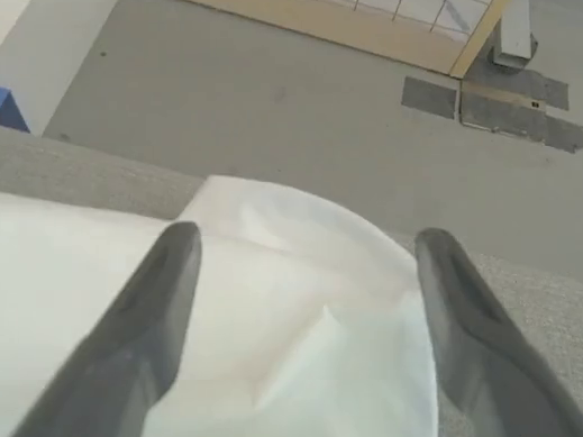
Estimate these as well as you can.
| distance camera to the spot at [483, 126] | 64.4 centimeters |
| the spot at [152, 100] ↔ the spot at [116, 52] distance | 8.3 centimeters |
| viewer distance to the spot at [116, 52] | 64.0 centimeters |
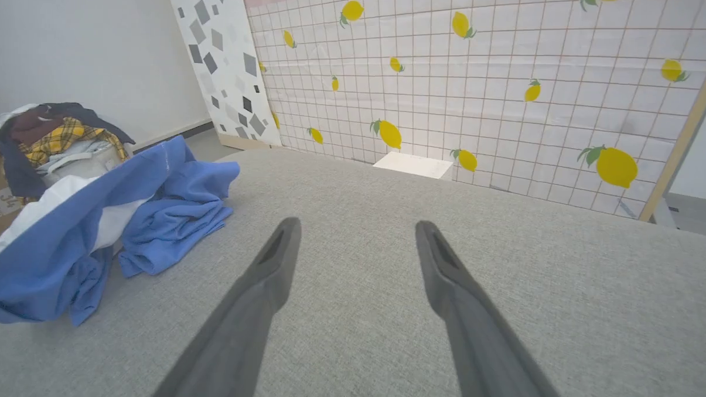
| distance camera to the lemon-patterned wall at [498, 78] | 67.3 centimeters |
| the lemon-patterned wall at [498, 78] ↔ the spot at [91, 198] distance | 76.0 centimeters |
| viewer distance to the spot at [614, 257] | 23.2 centimeters |
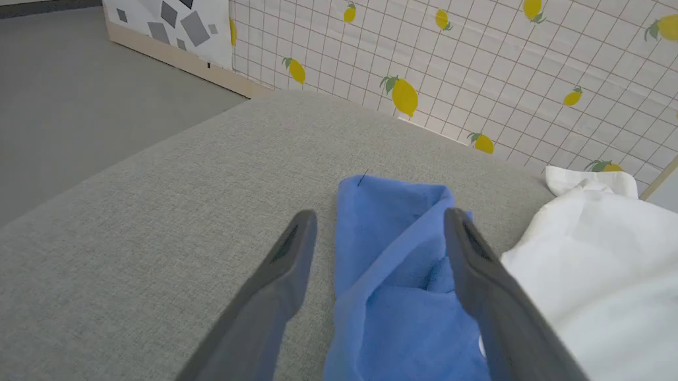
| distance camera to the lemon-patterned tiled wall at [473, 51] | 74.9 centimeters |
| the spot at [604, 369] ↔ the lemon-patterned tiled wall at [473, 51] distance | 74.0 centimeters |
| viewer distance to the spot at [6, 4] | 122.1 centimeters |
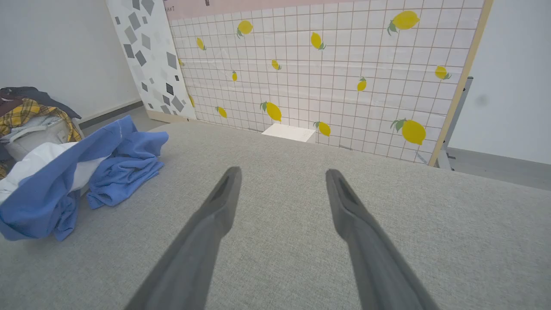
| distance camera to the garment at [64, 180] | 24.8 centimeters |
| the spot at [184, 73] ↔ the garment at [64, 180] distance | 104.4 centimeters |
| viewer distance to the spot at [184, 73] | 115.0 centimeters |
